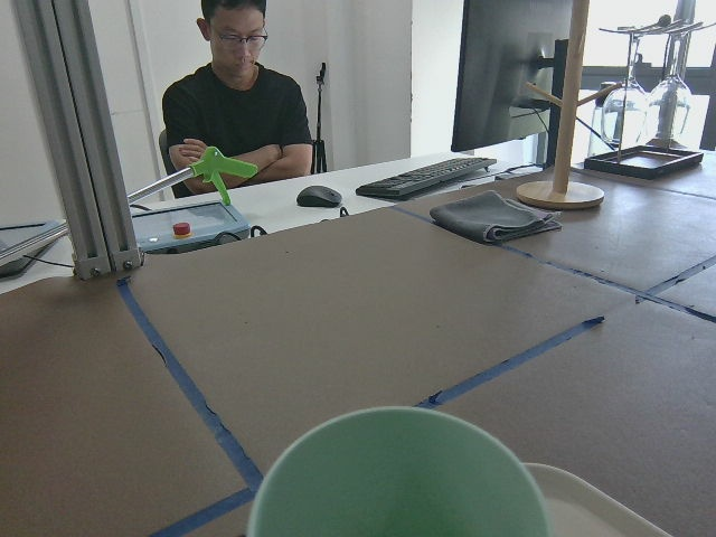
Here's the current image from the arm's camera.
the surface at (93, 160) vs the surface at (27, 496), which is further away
The surface at (93, 160)
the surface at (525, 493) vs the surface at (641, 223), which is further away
The surface at (641, 223)
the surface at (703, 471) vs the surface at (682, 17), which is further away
The surface at (682, 17)
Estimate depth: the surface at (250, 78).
1576 millimetres
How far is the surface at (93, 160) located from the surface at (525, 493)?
517 millimetres
